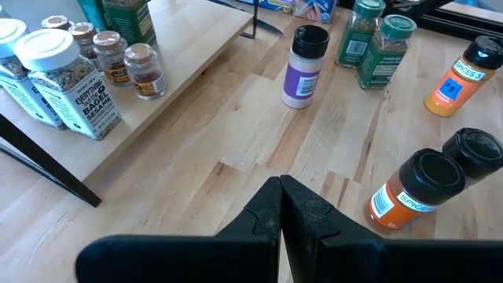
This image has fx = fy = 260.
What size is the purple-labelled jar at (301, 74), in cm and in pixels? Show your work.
Physical size ≈ 11.7 cm
Edges: (293, 108), (314, 26)
Apparent size = √((314 - 293)² + (108 - 26)²) = 85 px
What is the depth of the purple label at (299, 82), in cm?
37.3
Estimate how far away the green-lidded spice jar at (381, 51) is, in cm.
37.6
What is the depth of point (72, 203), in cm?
28.8
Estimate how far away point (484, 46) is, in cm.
32.4
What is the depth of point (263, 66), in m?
0.455
